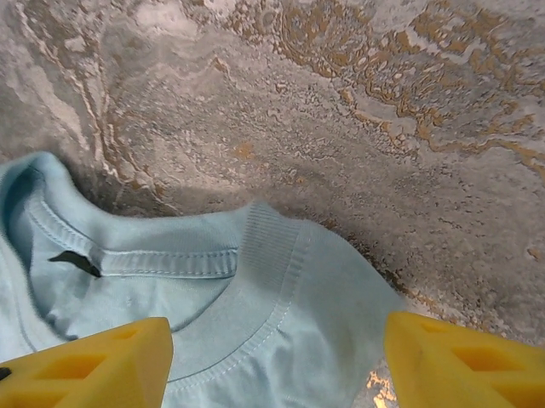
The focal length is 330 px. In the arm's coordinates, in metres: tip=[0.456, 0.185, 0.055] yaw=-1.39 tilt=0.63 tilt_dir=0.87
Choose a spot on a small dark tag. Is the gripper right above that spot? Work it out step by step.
Small dark tag: at (77, 263)
Spot straight below the gripper: (300, 312)
Gap right in the image ≈ -0.109 m
Gap up in the image ≈ 0.012 m
Image right, in the arm's axes = (cos(yaw), sin(yaw)) = (cos(-1.39), sin(-1.39)) = (0.180, -0.984)
Image up, in the arm's axes = (-sin(yaw), cos(yaw)) = (0.984, 0.180)
Move = gap right * image right + gap up * image up = -0.109 * (0.180, -0.984) + 0.012 * (0.984, 0.180) = (-0.008, 0.109) m
New position = tip + move = (0.456, 0.185) + (-0.008, 0.109) = (0.448, 0.294) m
Length of the move = sqrt((-0.008)^2 + 0.109^2) = 0.109 m
Lined up (within 0.02 m)? 0.109 >= 0.02, so no
